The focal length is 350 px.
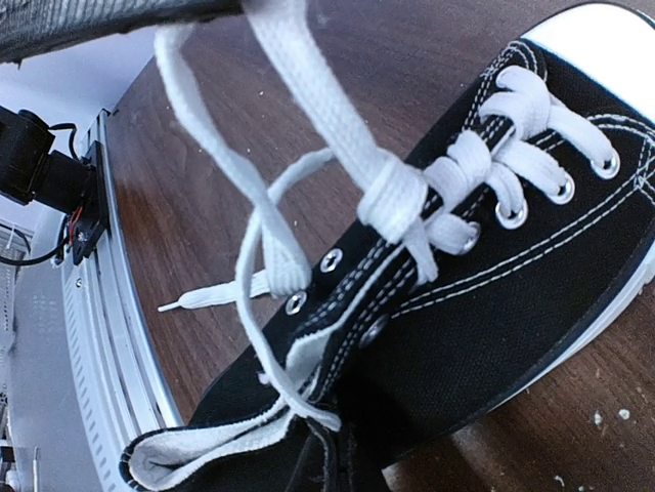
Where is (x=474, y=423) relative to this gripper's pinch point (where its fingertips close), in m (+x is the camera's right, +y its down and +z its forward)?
(0.047, 0.007, 0.010)

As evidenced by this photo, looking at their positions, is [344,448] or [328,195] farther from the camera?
[328,195]

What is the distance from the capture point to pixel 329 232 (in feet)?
0.514

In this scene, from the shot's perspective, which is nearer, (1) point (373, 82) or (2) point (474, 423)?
(2) point (474, 423)

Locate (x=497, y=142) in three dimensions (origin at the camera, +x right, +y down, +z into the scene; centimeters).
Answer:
(4.0, -2.4, 7.5)

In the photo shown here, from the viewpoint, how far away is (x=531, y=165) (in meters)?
0.076

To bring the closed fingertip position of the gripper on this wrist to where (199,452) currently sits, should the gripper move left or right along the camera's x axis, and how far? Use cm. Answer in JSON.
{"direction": "left", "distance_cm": 4.4}

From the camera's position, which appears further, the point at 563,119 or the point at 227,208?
the point at 227,208

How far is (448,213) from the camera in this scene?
0.251ft

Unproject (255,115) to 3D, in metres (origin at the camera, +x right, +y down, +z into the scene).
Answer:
(-0.051, -0.085, 0.216)

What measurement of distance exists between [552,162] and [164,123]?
323mm

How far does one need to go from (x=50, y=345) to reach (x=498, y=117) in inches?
17.60

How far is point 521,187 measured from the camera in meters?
0.084

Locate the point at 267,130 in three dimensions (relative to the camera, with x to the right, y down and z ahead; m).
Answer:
(-0.040, -0.070, 0.204)

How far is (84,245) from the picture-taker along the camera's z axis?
288 mm

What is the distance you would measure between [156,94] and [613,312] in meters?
0.431

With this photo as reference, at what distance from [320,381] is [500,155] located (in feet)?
0.237

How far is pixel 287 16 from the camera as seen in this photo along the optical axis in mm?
39

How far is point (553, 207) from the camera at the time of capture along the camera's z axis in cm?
8.2

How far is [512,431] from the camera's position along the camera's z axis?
0.094 metres

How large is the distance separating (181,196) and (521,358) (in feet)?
0.749

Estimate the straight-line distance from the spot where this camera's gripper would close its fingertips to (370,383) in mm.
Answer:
17

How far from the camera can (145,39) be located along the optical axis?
0.406 m

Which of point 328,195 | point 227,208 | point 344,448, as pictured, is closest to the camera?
point 344,448

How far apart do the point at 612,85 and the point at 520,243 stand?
0.199 feet

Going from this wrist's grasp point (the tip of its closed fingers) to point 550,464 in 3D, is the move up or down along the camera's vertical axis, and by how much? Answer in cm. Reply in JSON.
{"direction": "down", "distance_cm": 1.9}

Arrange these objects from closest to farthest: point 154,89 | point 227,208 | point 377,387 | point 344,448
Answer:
point 344,448
point 377,387
point 227,208
point 154,89
